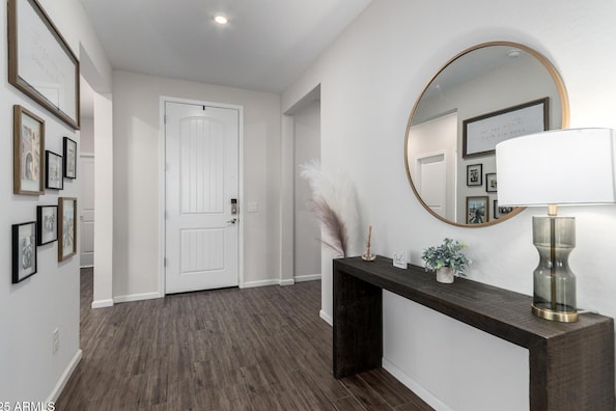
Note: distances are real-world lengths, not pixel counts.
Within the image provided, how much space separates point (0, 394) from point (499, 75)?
2.49 m

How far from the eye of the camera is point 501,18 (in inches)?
54.2

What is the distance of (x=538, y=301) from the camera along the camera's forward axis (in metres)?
1.07

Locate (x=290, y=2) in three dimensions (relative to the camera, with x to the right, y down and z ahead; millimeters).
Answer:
(-127, -1515, 2299)

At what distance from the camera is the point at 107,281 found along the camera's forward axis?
3462 mm

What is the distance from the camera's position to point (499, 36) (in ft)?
4.55

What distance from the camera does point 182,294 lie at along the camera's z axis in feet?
12.8

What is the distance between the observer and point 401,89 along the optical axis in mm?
1985

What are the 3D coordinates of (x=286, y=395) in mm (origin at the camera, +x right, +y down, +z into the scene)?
(-128, 1150, 1864)

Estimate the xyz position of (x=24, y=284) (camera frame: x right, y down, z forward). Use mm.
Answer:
(-1332, 373, 1469)

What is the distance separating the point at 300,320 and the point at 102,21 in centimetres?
316

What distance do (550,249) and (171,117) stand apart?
3.94 meters

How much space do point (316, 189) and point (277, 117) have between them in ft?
7.49

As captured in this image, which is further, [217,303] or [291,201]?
[291,201]

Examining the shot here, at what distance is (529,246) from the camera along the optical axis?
1256 millimetres

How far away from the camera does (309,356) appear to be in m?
2.33

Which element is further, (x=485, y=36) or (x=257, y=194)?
(x=257, y=194)

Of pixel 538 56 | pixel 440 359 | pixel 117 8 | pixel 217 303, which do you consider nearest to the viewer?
pixel 538 56

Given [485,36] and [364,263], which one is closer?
[485,36]

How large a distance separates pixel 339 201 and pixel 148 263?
262 centimetres

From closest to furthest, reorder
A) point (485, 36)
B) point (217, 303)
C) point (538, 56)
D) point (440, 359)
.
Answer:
point (538, 56) < point (485, 36) < point (440, 359) < point (217, 303)

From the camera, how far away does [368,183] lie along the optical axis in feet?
7.70

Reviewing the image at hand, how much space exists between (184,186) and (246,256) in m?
1.22
